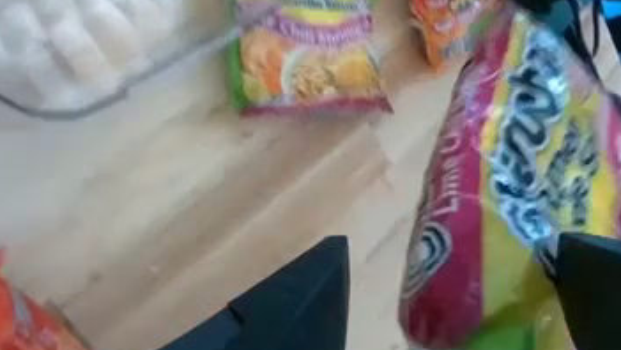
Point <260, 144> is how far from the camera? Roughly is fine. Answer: 42 centimetres, roughly.
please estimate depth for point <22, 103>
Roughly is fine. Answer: Its depth is about 34 centimetres.
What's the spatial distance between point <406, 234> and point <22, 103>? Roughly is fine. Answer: Around 31 centimetres.
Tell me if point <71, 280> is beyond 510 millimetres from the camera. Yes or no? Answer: No
